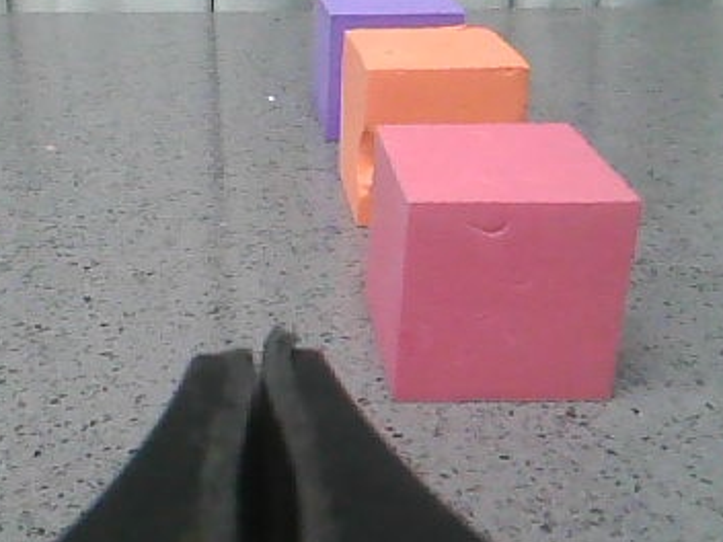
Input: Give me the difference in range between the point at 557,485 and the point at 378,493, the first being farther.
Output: 167 mm.
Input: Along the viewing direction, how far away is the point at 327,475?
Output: 90 mm.
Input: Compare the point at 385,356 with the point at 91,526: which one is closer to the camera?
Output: The point at 91,526.
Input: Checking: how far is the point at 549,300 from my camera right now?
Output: 270 mm.
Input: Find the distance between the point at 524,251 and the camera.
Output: 263 mm.
